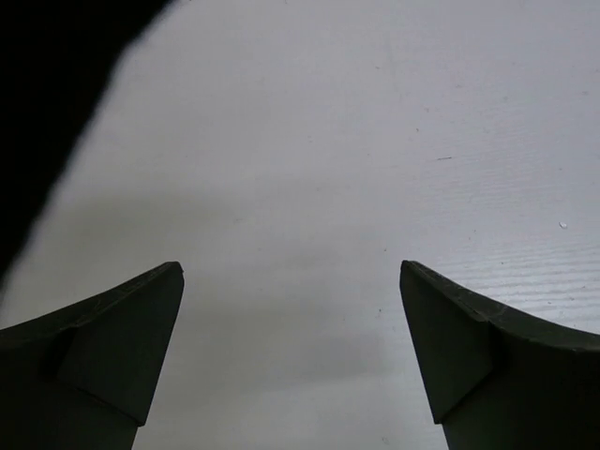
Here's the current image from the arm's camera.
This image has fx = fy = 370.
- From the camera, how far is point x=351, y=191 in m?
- 0.256 metres.
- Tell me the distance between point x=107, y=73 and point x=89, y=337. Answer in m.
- 0.351 metres.
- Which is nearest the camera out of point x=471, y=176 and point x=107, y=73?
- Point x=471, y=176.
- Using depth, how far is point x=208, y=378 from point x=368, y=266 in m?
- 0.120 metres.
